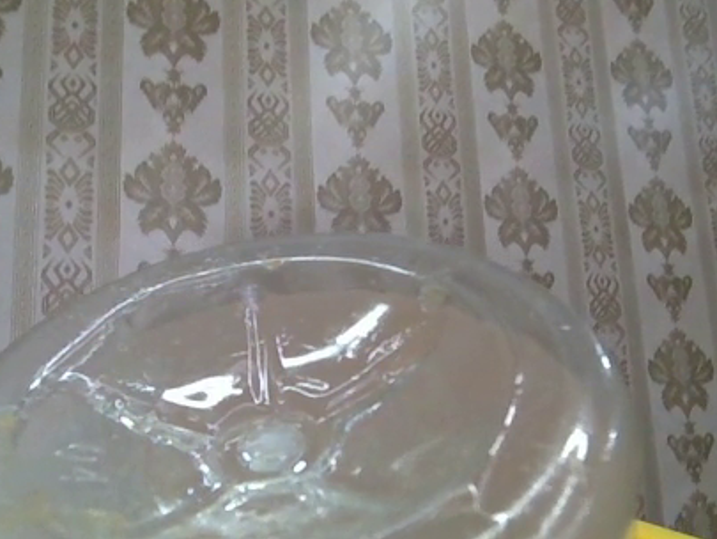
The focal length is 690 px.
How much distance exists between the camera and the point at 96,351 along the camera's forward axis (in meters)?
0.089

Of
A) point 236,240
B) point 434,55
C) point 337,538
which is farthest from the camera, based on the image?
point 434,55

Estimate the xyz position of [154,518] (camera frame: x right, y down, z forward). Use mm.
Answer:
(-21, 25, 68)

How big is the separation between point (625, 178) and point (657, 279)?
0.092 m

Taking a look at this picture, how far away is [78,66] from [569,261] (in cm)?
41.1

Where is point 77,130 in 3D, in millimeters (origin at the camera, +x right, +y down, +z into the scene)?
(-197, -97, 469)

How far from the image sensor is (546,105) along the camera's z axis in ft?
2.007

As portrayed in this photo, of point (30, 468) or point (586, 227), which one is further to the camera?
point (586, 227)

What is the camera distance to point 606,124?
0.629m

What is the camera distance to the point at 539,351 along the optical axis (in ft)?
0.278

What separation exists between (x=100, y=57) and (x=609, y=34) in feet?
1.482

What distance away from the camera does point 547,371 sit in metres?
0.082

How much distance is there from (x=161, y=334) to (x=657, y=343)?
22.83 inches

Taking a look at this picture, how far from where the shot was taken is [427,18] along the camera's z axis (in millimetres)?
589

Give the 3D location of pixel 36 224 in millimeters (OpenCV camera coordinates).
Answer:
(-216, -30, 447)

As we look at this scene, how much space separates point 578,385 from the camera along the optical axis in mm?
80

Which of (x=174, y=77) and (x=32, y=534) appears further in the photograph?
(x=174, y=77)

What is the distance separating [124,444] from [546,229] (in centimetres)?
54.1

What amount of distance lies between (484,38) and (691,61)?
221mm

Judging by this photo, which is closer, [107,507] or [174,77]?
[107,507]

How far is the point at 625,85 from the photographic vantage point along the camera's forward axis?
64.7cm

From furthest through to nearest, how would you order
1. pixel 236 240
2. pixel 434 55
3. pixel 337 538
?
pixel 434 55
pixel 236 240
pixel 337 538

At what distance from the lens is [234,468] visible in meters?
0.074
